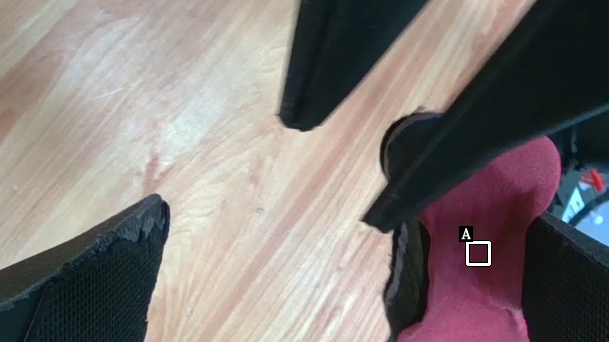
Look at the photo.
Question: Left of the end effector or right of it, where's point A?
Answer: Right.

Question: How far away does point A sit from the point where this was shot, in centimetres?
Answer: About 13.3 centimeters.

